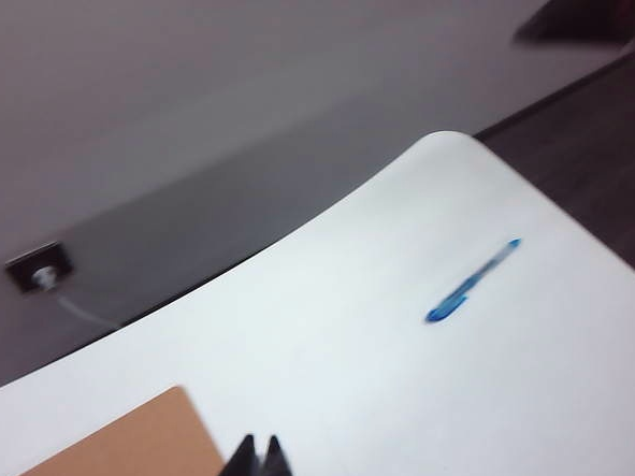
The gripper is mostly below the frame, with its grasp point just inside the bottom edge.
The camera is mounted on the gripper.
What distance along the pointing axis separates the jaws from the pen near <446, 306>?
It's 33 centimeters.
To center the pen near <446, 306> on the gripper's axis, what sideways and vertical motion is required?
Move 14 centimeters to the right and 19 centimeters down.
